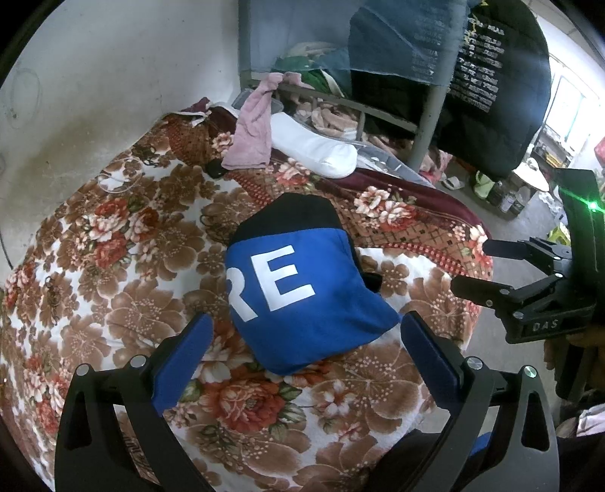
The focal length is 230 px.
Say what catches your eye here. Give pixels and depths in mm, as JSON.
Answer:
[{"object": "white pillow", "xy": [318, 151], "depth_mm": 664}, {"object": "bed", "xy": [114, 242], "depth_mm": 530}, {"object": "garment", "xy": [299, 295], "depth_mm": 356}, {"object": "pink cloth", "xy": [253, 136], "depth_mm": 761}]

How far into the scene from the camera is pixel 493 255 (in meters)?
0.20

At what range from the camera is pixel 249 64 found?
803 mm

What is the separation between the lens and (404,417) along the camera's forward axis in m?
0.30

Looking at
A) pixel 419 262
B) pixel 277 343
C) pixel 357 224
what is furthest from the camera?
pixel 357 224

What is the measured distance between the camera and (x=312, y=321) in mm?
332

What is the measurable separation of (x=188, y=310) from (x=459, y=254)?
632 millimetres

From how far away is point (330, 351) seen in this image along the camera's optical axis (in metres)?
0.32

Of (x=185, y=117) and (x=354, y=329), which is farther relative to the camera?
(x=185, y=117)

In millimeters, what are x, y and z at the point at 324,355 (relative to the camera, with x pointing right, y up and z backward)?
(28, -158, -319)

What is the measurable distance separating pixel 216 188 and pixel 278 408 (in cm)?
62.9

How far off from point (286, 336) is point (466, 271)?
42.5 cm

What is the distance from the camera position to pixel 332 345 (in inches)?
12.66

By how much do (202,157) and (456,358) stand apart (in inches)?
34.70

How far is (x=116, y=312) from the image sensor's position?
41.5 cm

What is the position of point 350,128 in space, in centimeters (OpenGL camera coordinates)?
(15.0, 41.1, -70.8)

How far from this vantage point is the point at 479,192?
1695 mm

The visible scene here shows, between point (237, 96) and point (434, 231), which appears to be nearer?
point (434, 231)
